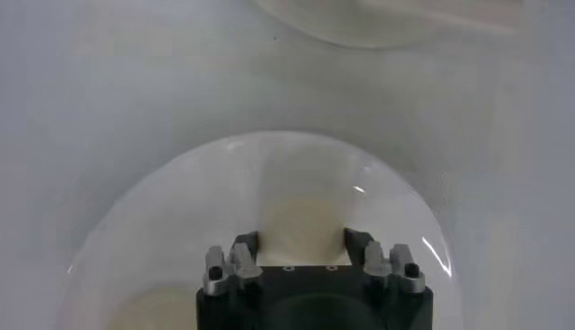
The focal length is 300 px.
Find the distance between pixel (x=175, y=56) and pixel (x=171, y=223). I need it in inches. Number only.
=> 5.0
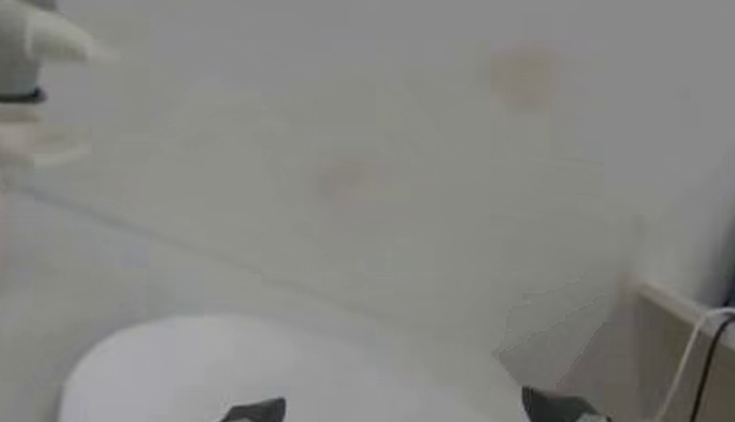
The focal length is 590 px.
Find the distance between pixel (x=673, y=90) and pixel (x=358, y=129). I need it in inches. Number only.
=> 15.2
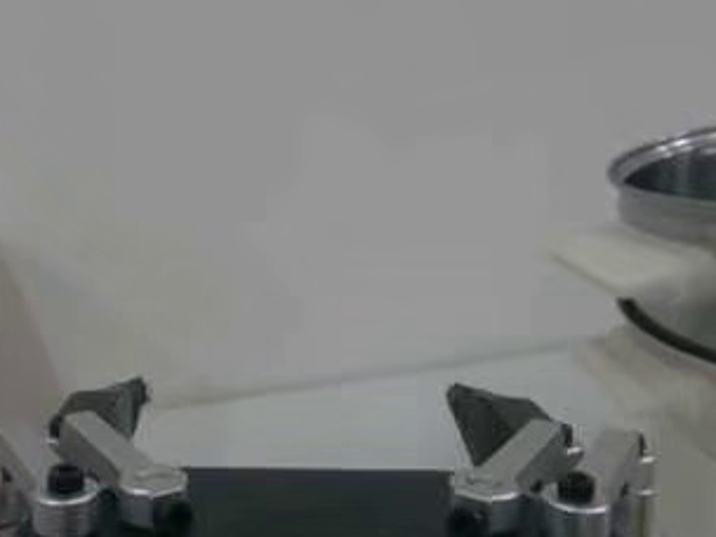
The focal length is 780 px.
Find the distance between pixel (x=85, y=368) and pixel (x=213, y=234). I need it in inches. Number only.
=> 7.4
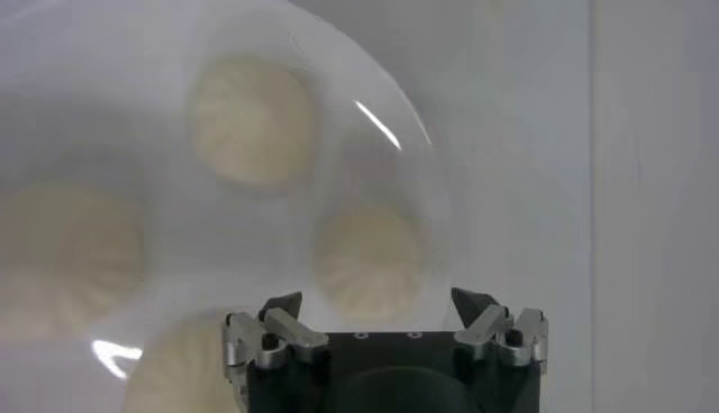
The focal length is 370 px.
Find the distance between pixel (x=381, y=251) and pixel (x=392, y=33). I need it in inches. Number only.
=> 6.7
